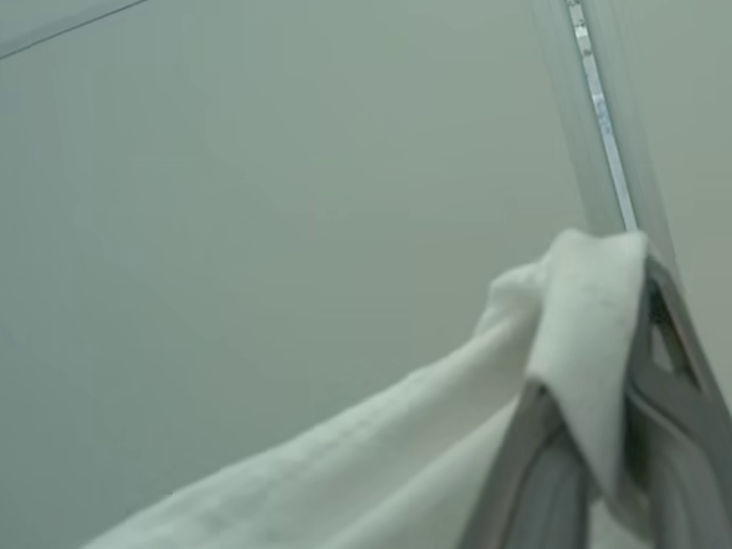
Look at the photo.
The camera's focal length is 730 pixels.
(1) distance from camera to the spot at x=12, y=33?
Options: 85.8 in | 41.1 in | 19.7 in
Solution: 41.1 in
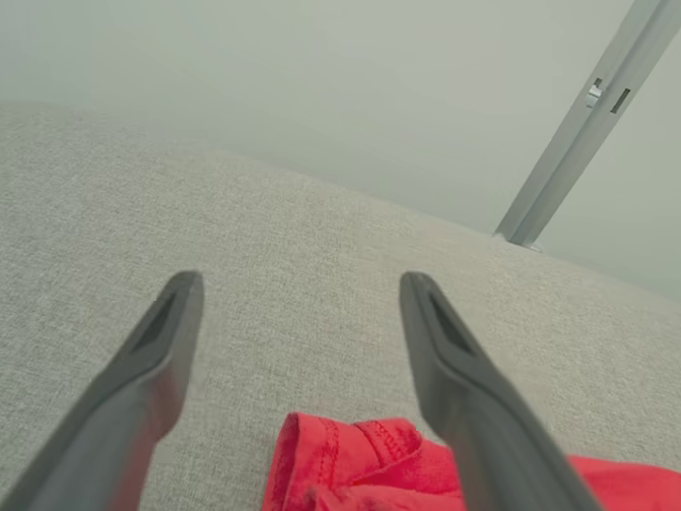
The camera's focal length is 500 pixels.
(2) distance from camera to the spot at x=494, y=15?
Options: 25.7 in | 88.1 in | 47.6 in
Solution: 25.7 in
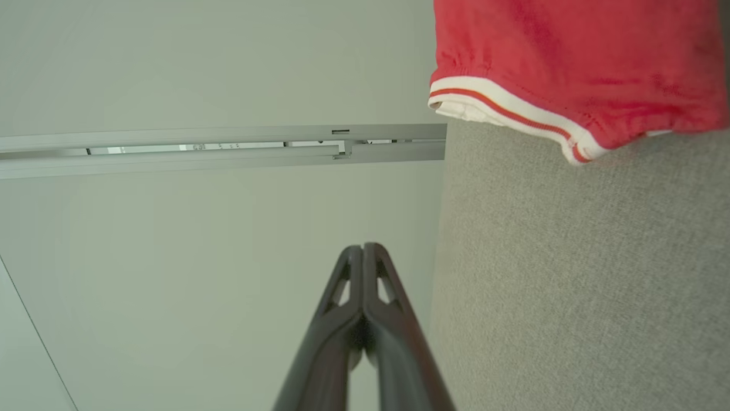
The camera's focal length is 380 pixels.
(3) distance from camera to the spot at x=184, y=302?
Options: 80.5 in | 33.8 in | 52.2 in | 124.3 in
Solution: 33.8 in
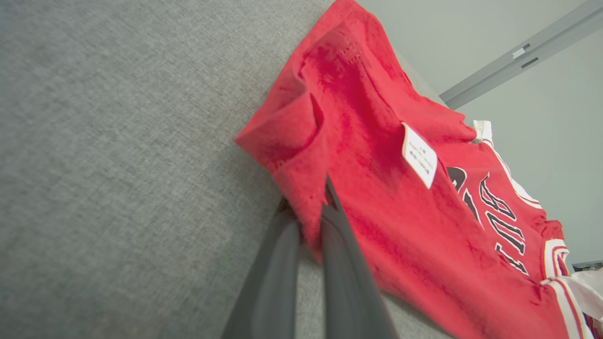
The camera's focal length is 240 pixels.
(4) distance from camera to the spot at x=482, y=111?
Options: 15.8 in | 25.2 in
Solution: 25.2 in
